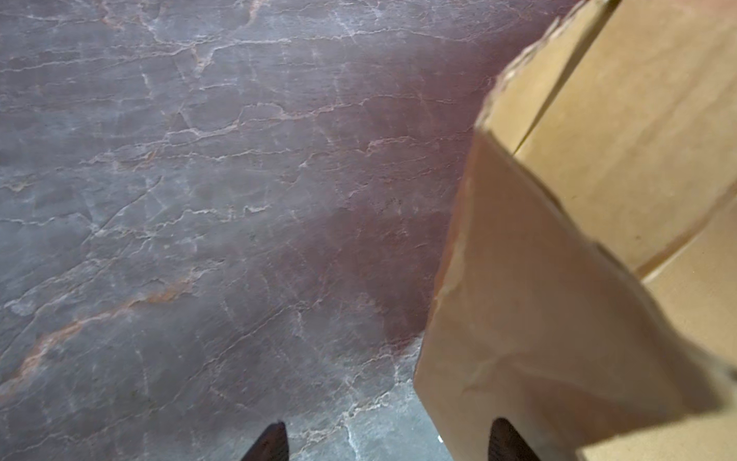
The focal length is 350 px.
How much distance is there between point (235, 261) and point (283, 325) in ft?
0.153

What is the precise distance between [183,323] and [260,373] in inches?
1.96

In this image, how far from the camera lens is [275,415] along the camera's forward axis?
0.596 feet

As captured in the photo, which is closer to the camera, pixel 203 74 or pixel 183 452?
pixel 183 452

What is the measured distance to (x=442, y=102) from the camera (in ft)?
0.936

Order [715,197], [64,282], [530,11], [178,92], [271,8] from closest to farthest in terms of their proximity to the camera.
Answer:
[715,197], [64,282], [178,92], [271,8], [530,11]

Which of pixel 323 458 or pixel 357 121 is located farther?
pixel 357 121

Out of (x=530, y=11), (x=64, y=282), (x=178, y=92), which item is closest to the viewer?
(x=64, y=282)

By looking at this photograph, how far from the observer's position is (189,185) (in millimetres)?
230

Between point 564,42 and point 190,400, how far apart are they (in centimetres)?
20.9

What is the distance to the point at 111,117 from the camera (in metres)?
0.244

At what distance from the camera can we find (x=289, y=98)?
0.879 feet

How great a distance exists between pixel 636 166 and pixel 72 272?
0.849 ft

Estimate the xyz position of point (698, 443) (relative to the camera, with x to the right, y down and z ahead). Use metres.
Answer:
(0.199, 0.120, 0.196)

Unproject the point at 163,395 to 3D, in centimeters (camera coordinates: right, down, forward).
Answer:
(-10.3, 7.8, 18.1)

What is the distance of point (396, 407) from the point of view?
18.9 centimetres

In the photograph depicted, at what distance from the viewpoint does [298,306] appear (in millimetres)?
206

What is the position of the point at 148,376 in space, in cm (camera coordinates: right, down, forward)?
(-11.1, 7.0, 18.4)

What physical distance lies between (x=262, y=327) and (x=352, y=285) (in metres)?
0.056

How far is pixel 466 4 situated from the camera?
13.43 inches

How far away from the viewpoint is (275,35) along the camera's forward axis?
292 millimetres

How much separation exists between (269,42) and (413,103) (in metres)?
0.123
